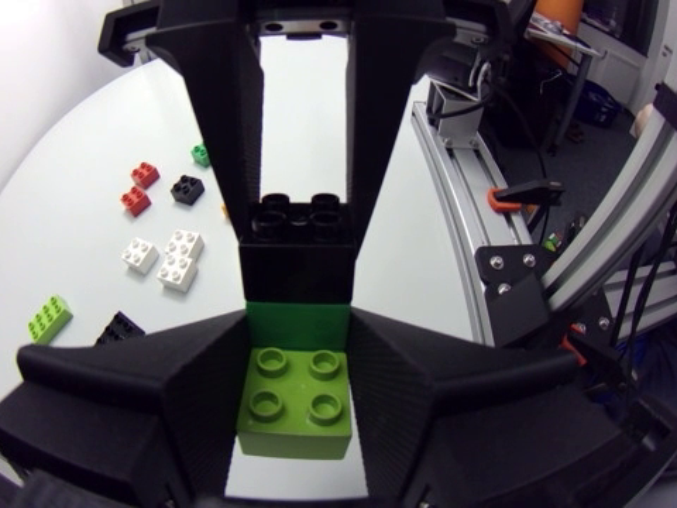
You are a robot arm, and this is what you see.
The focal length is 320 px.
Judging by depth only, is the spot at pixel [164, 44] nearer to the viewer than the spot at pixel [106, 323]? True or false? True
Judging by depth only, is the spot at pixel [522, 54] nearer to the viewer than the spot at pixel [547, 256]? True or false? False
Judging by depth only, is the spot at pixel [265, 476] nearer to the viewer than the spot at pixel [484, 243]? True or false? True
From the camera, how far is the spot at pixel [418, 281]? Reply in plain English. It's roughly 12.5 inches from the lens.
Please estimate how far the spot at pixel [265, 476] lies from the spot at pixel [418, 281]. Reply in plain English. Around 9.0 inches, point to point.
